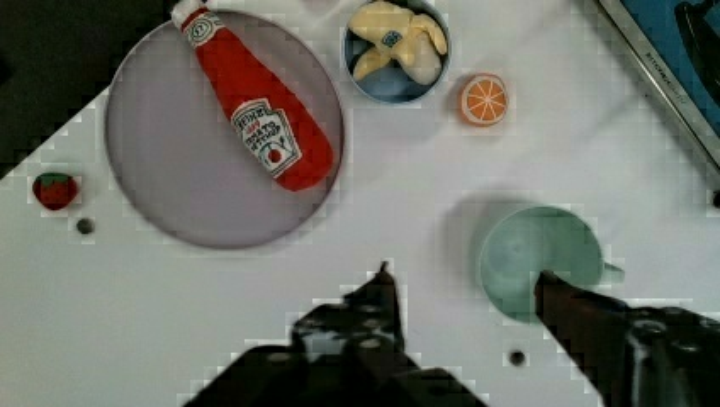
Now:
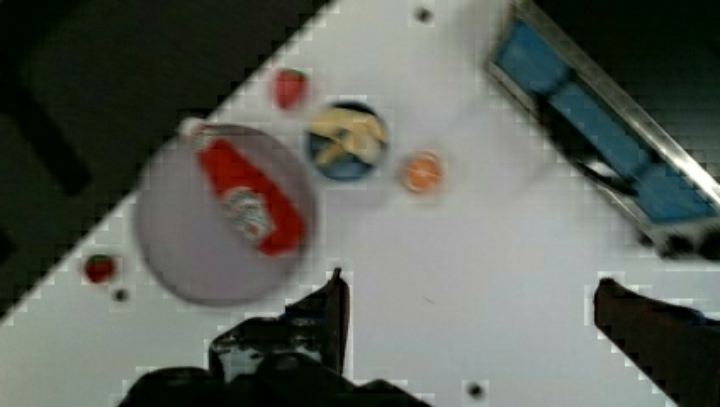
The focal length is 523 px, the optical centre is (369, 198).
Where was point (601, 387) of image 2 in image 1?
out of view
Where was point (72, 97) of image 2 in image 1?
hidden
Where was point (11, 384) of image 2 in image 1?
out of view
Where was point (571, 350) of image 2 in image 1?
out of view
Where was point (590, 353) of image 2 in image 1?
out of view
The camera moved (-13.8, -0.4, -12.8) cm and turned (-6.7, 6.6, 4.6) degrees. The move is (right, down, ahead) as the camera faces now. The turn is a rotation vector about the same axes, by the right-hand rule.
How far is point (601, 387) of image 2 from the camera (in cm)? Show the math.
In image 1: out of view, so can't triangulate
Estimated depth ≈ 65.7 cm
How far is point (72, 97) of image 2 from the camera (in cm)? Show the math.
In image 1: hidden, so can't triangulate
Estimated depth ≈ 151.2 cm
